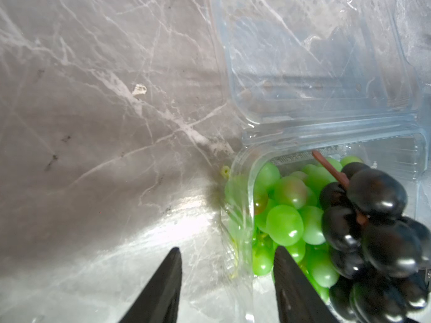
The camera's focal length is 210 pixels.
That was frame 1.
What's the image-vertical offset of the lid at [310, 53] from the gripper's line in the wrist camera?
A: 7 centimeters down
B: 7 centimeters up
B
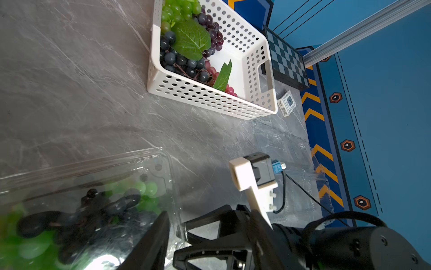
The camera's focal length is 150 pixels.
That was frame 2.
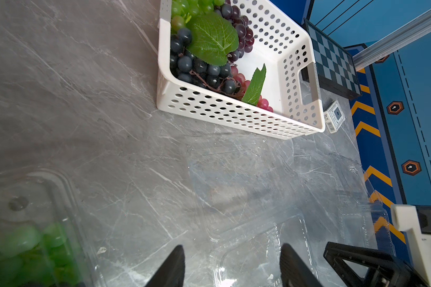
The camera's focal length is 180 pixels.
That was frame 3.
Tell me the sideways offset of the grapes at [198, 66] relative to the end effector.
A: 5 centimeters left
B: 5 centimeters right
A
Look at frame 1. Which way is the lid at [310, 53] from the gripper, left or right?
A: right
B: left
A
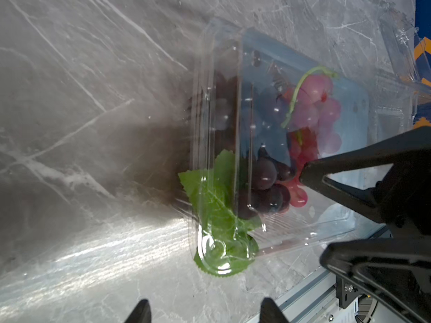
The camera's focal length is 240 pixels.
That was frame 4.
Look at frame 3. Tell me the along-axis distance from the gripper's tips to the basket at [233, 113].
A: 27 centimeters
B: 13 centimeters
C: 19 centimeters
C
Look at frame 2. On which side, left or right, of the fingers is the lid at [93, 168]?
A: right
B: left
B
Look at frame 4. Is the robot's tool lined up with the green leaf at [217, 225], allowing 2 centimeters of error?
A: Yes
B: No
A
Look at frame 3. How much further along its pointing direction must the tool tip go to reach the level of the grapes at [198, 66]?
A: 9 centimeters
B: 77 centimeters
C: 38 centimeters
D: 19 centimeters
D
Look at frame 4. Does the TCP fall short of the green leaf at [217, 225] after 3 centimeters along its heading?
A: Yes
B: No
A
